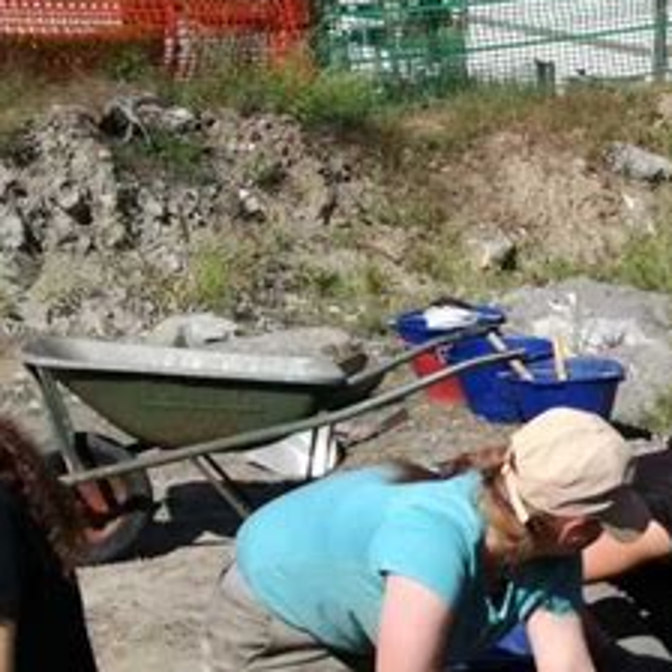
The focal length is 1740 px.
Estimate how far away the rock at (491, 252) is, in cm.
1177.0
